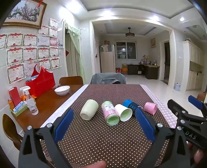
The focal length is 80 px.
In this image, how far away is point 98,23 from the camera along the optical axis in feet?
7.539

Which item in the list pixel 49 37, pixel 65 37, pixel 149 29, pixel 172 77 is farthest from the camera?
pixel 149 29

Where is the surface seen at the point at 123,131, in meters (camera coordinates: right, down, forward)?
(0.086, 0.198, 0.302)

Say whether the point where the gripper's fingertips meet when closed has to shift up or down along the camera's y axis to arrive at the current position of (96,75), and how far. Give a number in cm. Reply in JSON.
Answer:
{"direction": "up", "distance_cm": 20.0}

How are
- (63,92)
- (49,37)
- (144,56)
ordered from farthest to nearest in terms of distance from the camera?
(144,56)
(49,37)
(63,92)

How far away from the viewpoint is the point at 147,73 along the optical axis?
3651 millimetres

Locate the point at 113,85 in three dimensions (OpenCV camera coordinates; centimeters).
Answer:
(10.7, -0.6, 88.0)

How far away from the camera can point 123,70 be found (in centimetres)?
480.7

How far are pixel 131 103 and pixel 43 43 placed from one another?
1402 mm

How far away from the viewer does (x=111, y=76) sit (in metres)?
1.196

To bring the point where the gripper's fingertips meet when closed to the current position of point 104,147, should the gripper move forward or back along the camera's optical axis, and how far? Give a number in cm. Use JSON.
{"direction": "forward", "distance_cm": 10.3}

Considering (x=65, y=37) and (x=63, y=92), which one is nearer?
(x=63, y=92)

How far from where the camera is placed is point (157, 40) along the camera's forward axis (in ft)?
9.562

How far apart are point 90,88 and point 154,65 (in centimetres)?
397.7

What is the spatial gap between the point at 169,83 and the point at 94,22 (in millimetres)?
3850

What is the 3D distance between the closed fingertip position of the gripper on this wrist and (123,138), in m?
0.234

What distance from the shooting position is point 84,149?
0.221 m

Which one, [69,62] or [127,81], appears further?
[127,81]

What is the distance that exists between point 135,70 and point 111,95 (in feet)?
14.597

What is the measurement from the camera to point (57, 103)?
1.787 ft

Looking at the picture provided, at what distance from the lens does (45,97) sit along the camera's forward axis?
64.4 cm

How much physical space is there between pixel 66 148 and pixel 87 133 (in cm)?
12.4

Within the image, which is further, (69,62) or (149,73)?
(149,73)

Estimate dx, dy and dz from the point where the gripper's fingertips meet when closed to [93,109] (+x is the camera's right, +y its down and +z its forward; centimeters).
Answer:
(-5.7, 8.3, 26.6)

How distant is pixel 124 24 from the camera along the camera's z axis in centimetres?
266.2

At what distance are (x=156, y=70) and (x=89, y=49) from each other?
339.8cm

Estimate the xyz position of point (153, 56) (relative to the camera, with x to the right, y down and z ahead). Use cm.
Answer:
(286.1, -173.6, 380.0)
